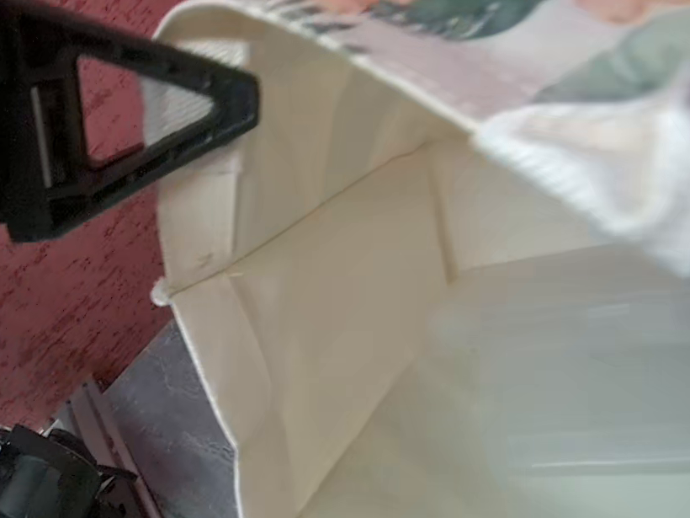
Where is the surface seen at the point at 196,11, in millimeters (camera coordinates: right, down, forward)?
(-45, -68, 168)

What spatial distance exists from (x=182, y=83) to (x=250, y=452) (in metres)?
0.127

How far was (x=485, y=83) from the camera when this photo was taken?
122 millimetres

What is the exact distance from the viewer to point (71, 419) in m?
0.620

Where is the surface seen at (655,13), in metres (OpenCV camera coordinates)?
(0.059, -0.046, 0.145)

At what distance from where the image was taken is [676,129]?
10.2cm

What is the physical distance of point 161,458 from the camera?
493mm

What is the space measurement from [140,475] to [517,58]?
18.62 inches

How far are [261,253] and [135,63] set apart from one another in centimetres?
8.5

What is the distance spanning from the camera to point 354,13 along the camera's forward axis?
0.141m

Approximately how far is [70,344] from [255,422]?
53.0cm

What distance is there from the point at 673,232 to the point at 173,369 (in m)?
0.547

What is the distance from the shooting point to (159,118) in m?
0.184

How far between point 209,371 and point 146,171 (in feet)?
0.230

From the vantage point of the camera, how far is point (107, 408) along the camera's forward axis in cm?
59.5

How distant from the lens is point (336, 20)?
0.453 feet

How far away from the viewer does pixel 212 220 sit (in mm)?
202

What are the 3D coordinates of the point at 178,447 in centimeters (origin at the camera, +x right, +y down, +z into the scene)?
(-15.3, 16.2, 49.2)
